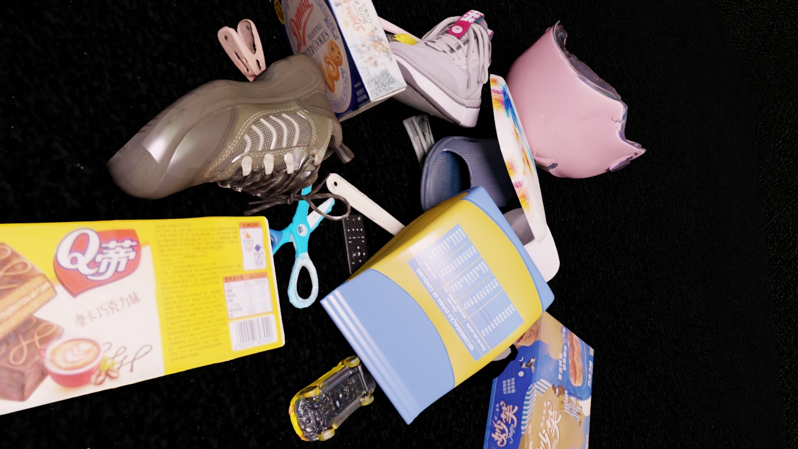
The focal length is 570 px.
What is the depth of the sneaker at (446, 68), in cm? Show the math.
Edge pixels: (471, 10), (471, 127)
True span across the line of sight ≈ 13.2 cm
Span in the image = 127 − 10 = 117 px
Distance from the camera = focal length × true span / span in the image = 570 × 13.2 / 117 = 64.3 cm
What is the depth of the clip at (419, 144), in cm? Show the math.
Edge pixels: (403, 119), (422, 167)
True span across the line of sight ≈ 6.5 cm
Span in the image = √((422 − 403)² + (167 − 119)²) = 52 px
Distance from the camera = focal length × true span / span in the image = 570 × 6.5 / 52 = 71.2 cm
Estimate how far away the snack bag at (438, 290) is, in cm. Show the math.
Edge pixels: (361, 360), (519, 240)
True span across the line of sight ≈ 20.8 cm
Span in the image = √((519 − 361)² + (360 − 240)²) = 198 px
Distance from the camera = focal length × true span / span in the image = 570 × 20.8 / 198 = 59.9 cm
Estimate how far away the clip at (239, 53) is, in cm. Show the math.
Edge pixels: (224, 26), (252, 81)
True span across the line of sight ≈ 5.8 cm
Span in the image = √((252 − 224)² + (81 − 26)²) = 62 px
Distance from the camera = focal length × true span / span in the image = 570 × 5.8 / 62 = 53.3 cm
